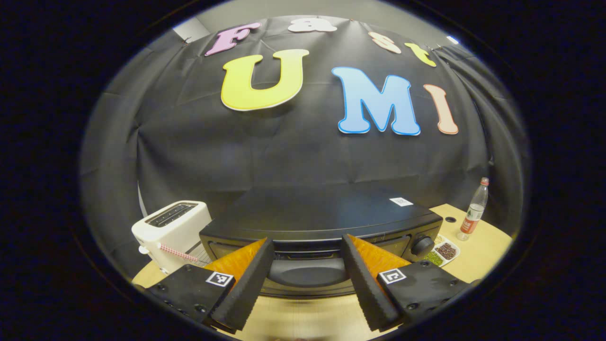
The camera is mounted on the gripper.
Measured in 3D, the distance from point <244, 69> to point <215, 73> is 14 centimeters.
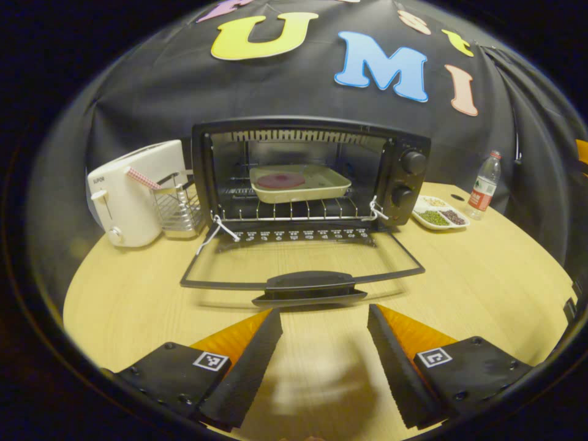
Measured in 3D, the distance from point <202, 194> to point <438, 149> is 77 centimeters.
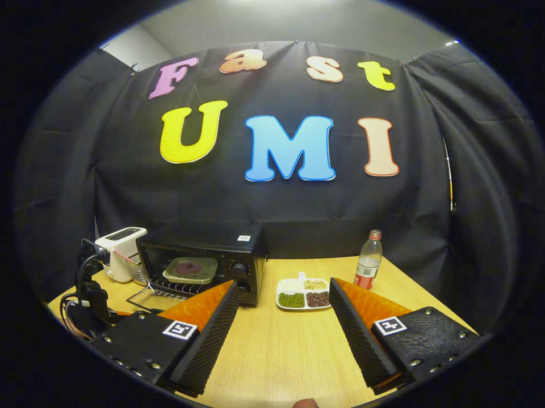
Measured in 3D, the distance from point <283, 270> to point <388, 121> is 81 centimeters.
